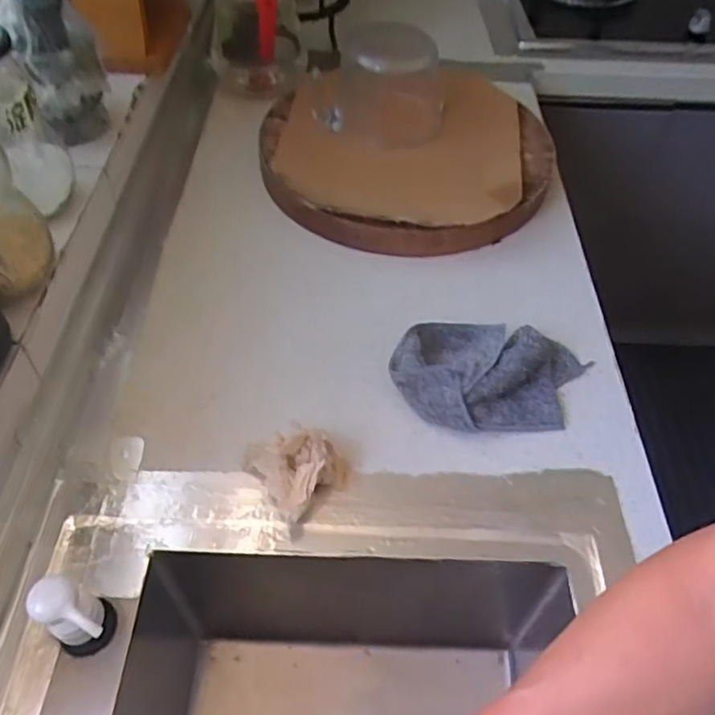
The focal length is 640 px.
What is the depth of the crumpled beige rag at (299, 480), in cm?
57.0
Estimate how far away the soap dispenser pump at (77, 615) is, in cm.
45.7
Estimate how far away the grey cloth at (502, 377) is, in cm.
63.8
